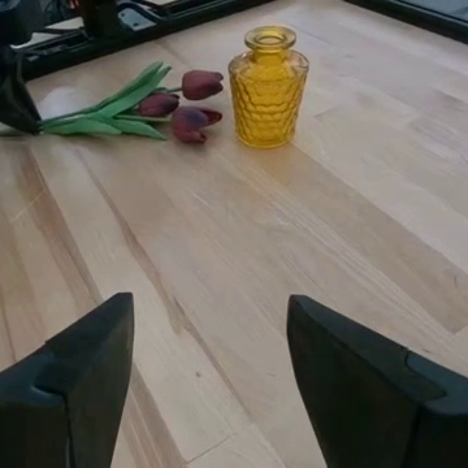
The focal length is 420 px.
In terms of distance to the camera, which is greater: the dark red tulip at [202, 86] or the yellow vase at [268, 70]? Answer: In terms of distance to the camera, between the dark red tulip at [202, 86] and the yellow vase at [268, 70] the larger belongs to the dark red tulip.
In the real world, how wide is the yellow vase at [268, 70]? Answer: Width-wise, the yellow vase at [268, 70] comes in at 0.065 meters.
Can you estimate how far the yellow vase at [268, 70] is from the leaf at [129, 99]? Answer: Measured in 3D, the distance from the leaf at [129, 99] to the yellow vase at [268, 70] is 0.168 meters.
